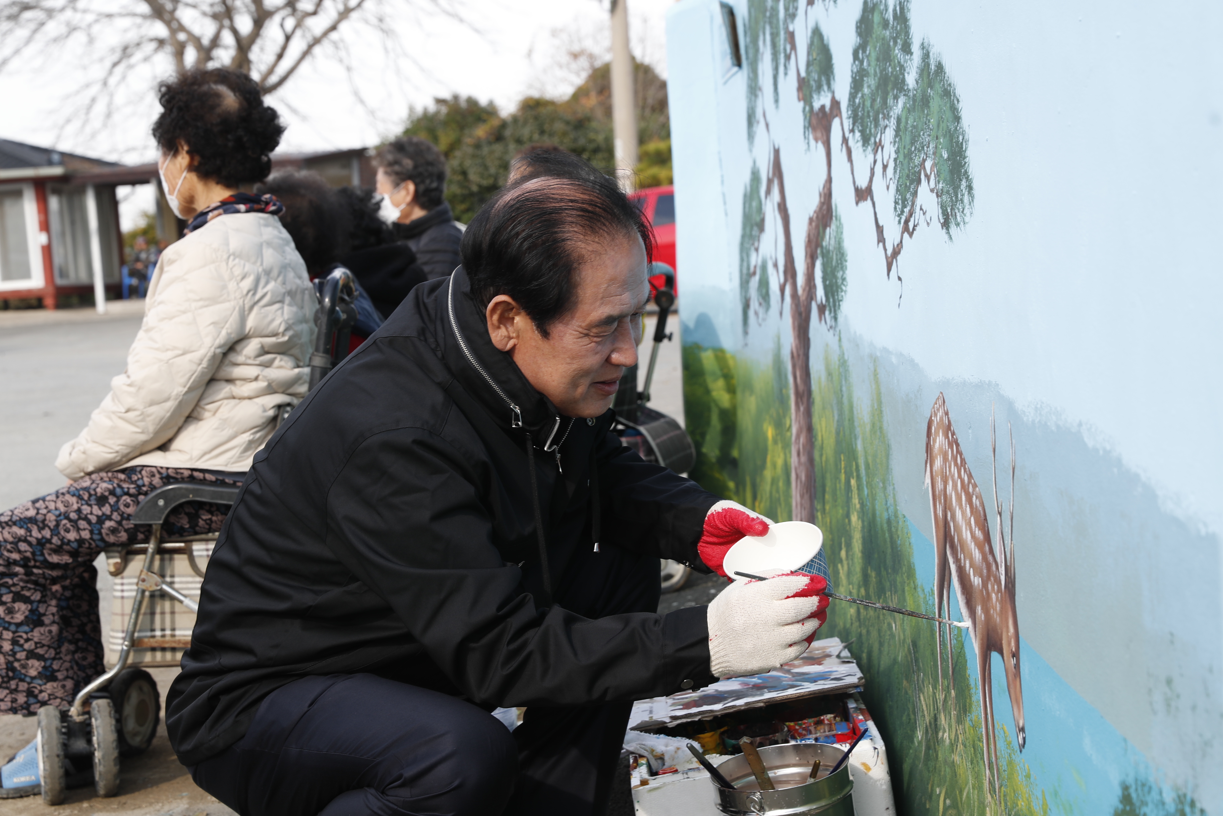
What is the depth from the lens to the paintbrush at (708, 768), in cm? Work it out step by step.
Edges: (687, 743), (730, 789)
Actual span parallel to the image plane ≈ 12.3 cm
Span in pixels = sqrt((730 - 687)^2 + (789 - 743)^2) = 63 px
Focal length ≈ 1110 px
Distance = focal length * actual span / span in pixels = 1110 * 12.3 / 63 = 216.7 cm
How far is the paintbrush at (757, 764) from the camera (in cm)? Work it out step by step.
Edges: (743, 737), (769, 790)
Actual span parallel to the image plane ≈ 11.8 cm
Span in pixels = sqrt((769 - 743)^2 + (790 - 737)^2) = 59 px
Distance = focal length * actual span / span in pixels = 1110 * 11.8 / 59 = 222.0 cm
